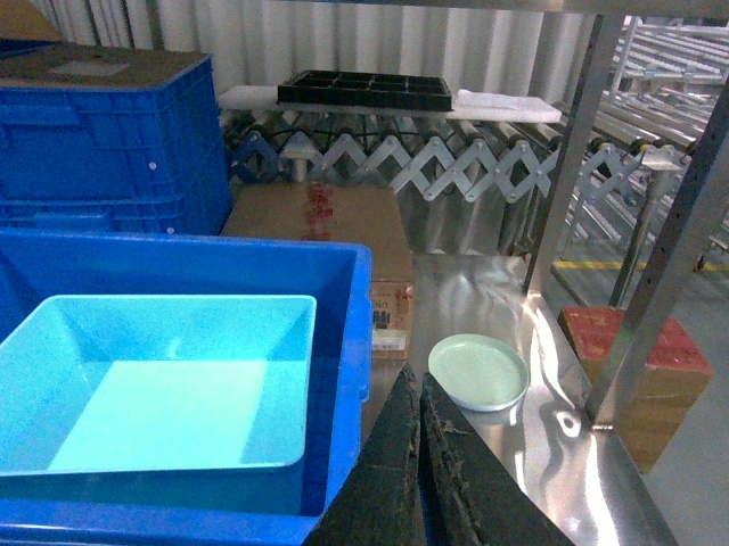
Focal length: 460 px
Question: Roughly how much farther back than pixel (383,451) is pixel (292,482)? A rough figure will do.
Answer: about 324 mm

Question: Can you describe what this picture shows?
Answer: A dark pointed gripper reaches over a shiny metal table with a pale round dish and a blue crate holding a light-coloured tray, with cardboard boxes and metal rollers behind.

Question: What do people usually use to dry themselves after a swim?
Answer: People usually use a towel to dry themselves after a swim.

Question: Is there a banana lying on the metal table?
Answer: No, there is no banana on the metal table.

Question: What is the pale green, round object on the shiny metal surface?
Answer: It is a shallow plate or dish.

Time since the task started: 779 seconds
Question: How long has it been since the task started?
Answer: 779 seconds

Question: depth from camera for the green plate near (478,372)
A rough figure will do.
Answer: about 884 mm

